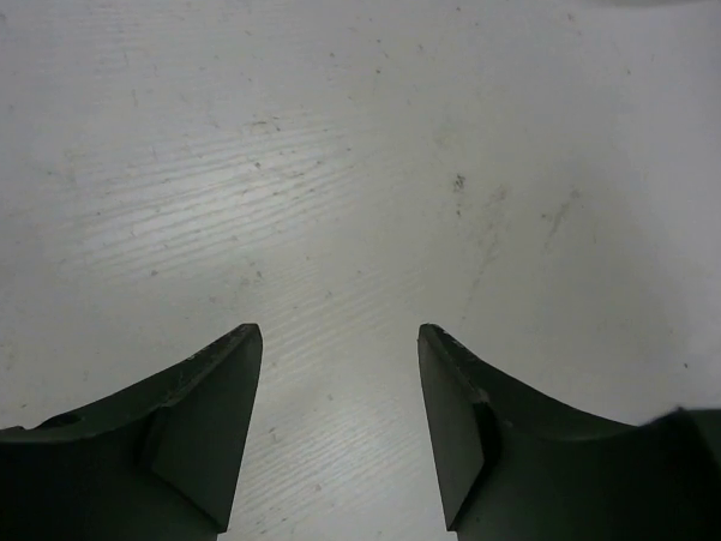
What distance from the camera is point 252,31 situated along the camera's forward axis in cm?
22.3

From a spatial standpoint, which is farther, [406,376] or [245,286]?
[406,376]

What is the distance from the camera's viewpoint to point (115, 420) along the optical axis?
0.074m

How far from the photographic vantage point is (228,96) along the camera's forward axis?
0.214 metres

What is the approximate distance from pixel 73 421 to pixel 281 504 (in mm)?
153

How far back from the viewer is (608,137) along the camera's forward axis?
344mm

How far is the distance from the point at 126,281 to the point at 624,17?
405 mm

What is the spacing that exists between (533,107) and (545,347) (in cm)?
15.5

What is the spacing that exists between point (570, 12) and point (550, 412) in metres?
0.353

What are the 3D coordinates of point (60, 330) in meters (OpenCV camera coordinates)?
(-0.113, 0.023, 0.172)

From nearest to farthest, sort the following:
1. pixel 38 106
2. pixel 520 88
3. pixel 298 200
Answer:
pixel 38 106 → pixel 298 200 → pixel 520 88

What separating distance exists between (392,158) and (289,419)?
14.3 centimetres

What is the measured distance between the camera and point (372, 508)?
0.735ft

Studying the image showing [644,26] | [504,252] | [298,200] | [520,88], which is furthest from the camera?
[644,26]

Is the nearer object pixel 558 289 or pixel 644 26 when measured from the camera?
pixel 558 289

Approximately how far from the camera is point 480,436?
0.264 ft

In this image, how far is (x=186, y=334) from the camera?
0.193m

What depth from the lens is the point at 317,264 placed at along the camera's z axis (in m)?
0.225

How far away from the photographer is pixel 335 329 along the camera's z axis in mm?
226

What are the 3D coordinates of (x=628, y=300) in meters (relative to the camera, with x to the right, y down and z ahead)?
(0.191, 0.022, 0.335)

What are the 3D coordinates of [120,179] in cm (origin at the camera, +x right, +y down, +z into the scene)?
(-9.8, -3.7, 18.8)

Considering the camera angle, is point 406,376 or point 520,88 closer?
point 406,376

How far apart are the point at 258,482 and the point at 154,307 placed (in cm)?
8.8
